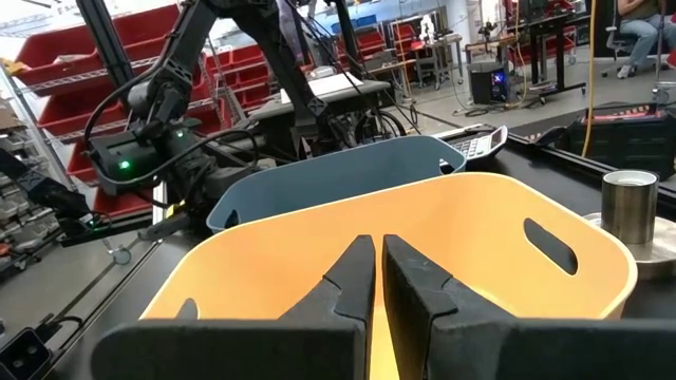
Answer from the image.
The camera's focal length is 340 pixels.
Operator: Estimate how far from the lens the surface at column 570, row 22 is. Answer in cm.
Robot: about 372.8 centimetres
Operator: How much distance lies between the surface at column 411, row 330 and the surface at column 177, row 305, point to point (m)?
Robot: about 0.221 metres
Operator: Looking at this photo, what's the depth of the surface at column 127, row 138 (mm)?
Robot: about 444 millimetres
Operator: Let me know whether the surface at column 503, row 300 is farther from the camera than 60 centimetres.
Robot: no
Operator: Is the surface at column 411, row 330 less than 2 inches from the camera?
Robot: no
